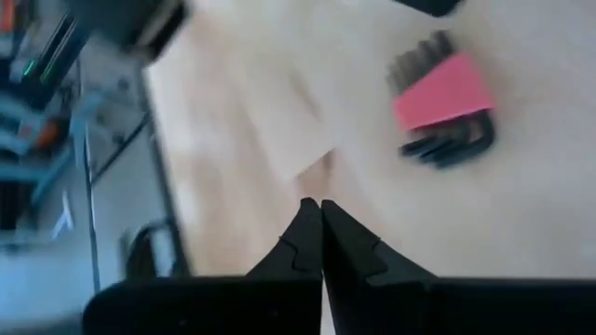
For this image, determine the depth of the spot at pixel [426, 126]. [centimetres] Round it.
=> ~14 centimetres
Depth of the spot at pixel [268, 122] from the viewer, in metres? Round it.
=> ~0.20 metres
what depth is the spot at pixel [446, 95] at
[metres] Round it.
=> ~0.13 metres
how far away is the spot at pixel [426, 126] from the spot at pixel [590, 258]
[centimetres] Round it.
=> ~7 centimetres
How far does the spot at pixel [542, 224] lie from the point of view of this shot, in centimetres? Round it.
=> ~11 centimetres
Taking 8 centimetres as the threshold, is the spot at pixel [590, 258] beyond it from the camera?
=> yes
